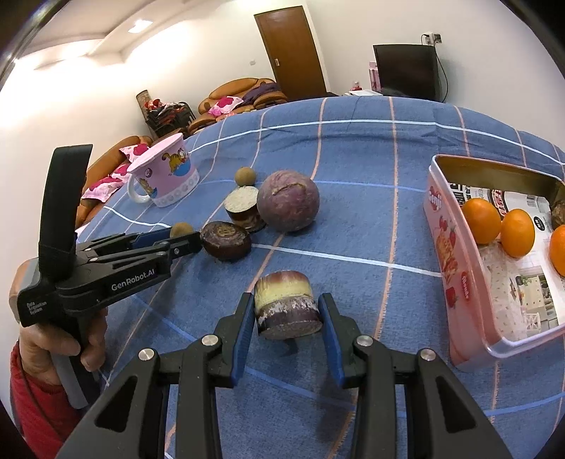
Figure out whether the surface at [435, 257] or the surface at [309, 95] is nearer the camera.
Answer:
the surface at [435, 257]
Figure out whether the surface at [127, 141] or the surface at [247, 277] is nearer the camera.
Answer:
the surface at [247, 277]
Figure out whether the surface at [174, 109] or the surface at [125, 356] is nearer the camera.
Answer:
the surface at [125, 356]
